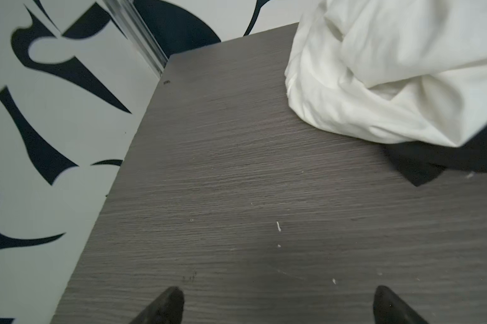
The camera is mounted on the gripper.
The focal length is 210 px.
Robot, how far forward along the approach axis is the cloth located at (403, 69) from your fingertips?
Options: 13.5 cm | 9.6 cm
13.5 cm
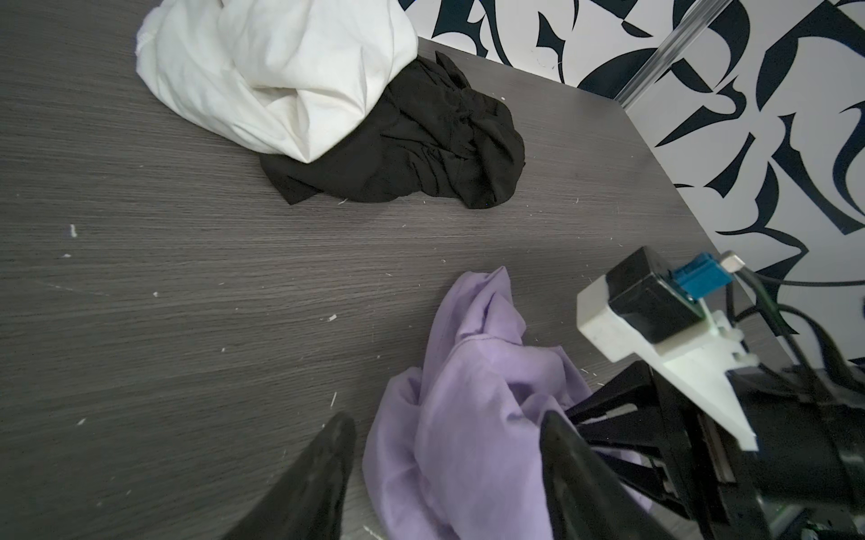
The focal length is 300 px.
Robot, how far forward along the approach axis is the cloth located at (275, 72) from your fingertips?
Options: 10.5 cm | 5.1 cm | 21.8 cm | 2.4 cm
21.8 cm
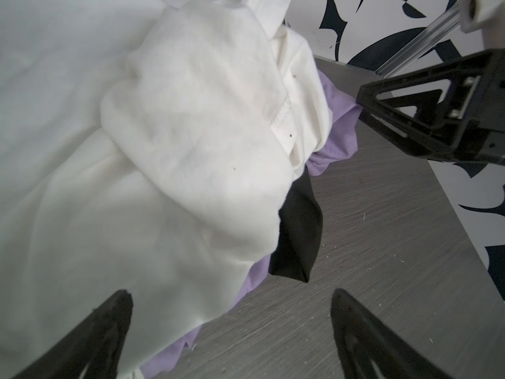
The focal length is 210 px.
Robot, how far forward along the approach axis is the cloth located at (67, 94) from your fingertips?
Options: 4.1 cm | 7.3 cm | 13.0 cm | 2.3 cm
7.3 cm
